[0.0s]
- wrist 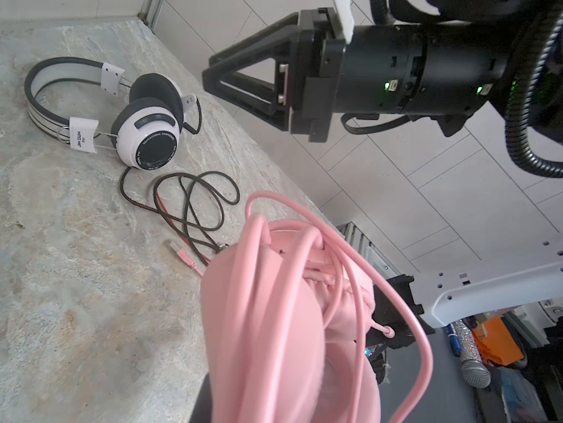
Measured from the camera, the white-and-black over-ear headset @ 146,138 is 35.9 cm away.
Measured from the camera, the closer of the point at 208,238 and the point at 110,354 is the point at 110,354.
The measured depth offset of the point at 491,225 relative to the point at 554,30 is 53.3 cm.
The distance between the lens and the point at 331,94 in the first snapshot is 20.6 cm.
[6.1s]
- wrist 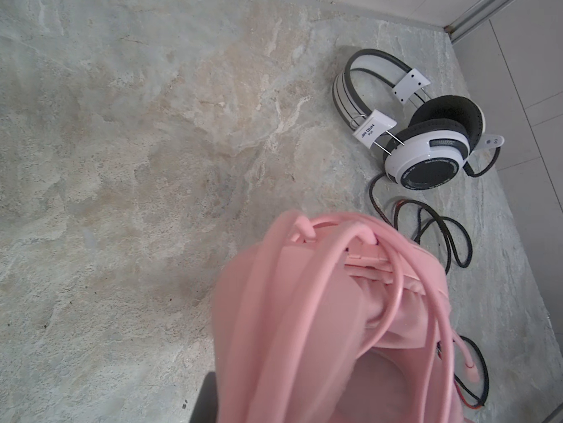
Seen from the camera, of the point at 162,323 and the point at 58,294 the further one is the point at 162,323.
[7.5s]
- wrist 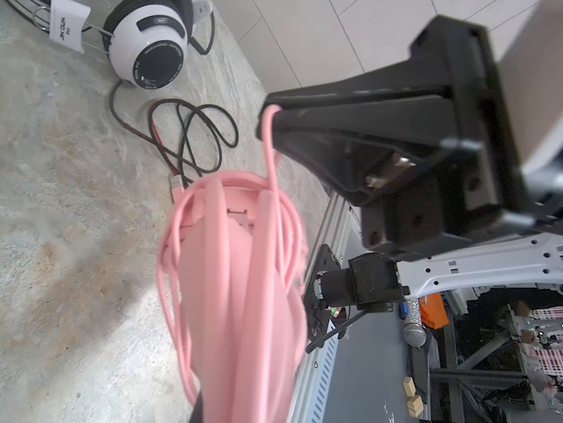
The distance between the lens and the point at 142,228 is 30.5 cm.
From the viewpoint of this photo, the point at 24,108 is 23.7 cm away.
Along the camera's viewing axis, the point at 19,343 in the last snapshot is 18.6 cm out.
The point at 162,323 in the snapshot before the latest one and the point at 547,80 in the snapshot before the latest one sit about 82.5 cm from each other.
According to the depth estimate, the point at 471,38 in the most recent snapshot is 15.3 cm from the camera.
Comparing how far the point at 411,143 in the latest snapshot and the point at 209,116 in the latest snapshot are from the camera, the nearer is the point at 411,143 in the latest snapshot.
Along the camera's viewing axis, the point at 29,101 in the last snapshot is 24.2 cm out.
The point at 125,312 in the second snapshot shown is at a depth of 24.0 cm.
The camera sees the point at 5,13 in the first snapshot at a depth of 39.1 cm.
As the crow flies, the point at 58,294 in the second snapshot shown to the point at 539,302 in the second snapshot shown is 80.7 cm.
